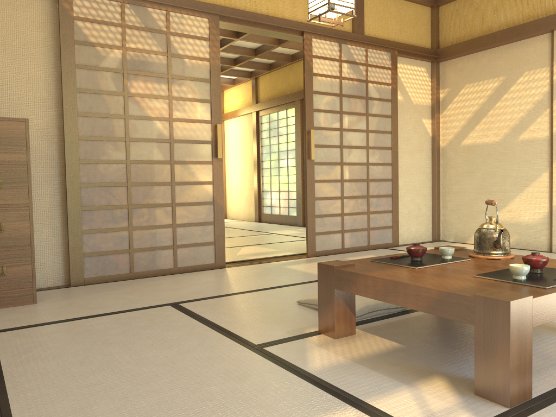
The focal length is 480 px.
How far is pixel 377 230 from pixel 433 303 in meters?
3.69

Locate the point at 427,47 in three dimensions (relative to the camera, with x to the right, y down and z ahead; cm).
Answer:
(184, -199, 594)

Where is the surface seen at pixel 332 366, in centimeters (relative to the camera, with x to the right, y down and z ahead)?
(22, 64, 194)

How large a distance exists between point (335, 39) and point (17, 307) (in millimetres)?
3820

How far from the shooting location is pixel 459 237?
19.3ft

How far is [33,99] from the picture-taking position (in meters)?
3.60

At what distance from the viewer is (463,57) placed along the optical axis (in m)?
5.72

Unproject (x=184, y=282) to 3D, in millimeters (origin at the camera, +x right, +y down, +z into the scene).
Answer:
(-717, 571, 3708)

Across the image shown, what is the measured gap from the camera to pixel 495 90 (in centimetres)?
540

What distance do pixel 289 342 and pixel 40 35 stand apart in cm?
299

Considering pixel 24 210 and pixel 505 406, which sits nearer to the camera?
pixel 505 406

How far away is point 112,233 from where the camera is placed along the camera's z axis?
12.6 feet

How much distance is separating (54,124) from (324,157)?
2.56 meters

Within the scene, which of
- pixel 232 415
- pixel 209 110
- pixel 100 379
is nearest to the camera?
pixel 232 415

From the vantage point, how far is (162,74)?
402cm

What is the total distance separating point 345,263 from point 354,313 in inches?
9.7

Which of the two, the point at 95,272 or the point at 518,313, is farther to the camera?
the point at 95,272

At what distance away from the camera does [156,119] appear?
4.00 metres

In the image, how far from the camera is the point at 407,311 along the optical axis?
2.74 meters

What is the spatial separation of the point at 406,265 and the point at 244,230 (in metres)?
5.82

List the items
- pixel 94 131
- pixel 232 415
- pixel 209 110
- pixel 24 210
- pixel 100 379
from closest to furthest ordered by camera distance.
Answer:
pixel 232 415 → pixel 100 379 → pixel 24 210 → pixel 94 131 → pixel 209 110

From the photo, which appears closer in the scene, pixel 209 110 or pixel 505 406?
pixel 505 406

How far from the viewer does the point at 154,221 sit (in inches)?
158
